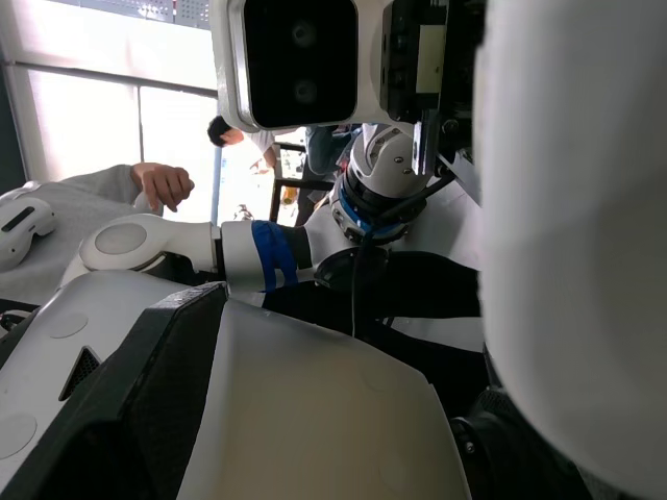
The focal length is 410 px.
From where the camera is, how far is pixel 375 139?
27.0cm

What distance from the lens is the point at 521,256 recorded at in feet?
0.273

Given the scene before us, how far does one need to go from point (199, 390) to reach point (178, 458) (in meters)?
0.014

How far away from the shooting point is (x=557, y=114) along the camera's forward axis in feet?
0.235

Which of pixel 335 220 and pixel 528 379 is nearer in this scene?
pixel 528 379

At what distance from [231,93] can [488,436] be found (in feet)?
0.970

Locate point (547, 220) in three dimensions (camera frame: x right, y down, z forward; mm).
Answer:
(41, -6, 78)

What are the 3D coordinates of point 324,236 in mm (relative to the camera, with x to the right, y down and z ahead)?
(-10, -13, 348)

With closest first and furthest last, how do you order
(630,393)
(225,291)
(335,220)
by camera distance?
(630,393) < (225,291) < (335,220)

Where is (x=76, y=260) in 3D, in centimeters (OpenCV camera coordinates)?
(-20.2, 0.6, 31.0)

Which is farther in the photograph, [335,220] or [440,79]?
[335,220]

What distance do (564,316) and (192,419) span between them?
79 millimetres

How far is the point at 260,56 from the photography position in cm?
12.4

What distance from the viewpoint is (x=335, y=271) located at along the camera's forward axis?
0.338 m

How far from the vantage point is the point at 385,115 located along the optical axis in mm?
148

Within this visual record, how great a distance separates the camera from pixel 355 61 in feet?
0.443

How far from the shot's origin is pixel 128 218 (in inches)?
13.25

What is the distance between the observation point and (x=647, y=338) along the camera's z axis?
8.1 centimetres

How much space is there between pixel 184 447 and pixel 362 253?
0.264 meters

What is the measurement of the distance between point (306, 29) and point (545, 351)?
11.3 centimetres

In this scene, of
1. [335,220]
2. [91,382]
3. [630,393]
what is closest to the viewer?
[91,382]

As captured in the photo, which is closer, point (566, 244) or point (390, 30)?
point (566, 244)

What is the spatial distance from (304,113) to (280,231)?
22.2cm
